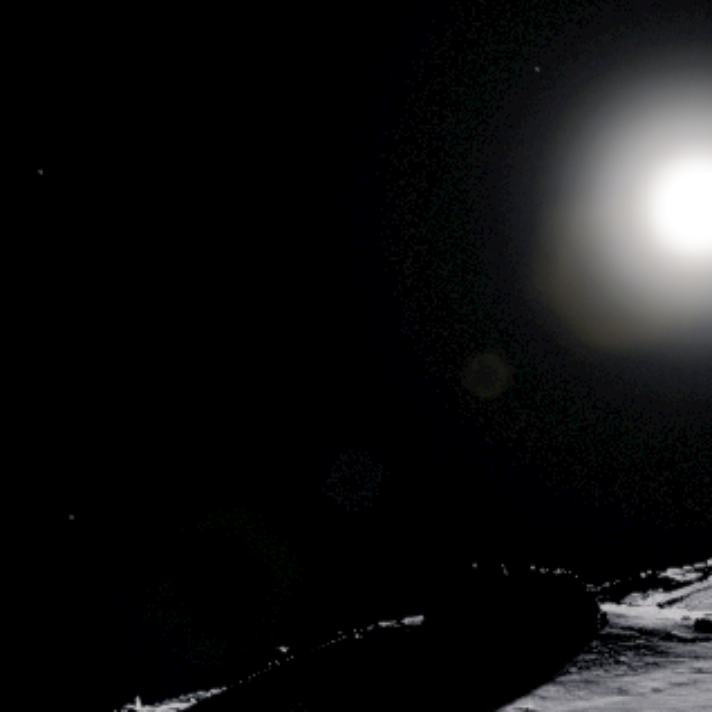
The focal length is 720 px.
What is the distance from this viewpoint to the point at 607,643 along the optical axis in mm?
21904

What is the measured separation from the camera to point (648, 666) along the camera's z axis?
1840 cm

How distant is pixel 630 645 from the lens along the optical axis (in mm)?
21295

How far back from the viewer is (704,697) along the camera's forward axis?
13.4 m
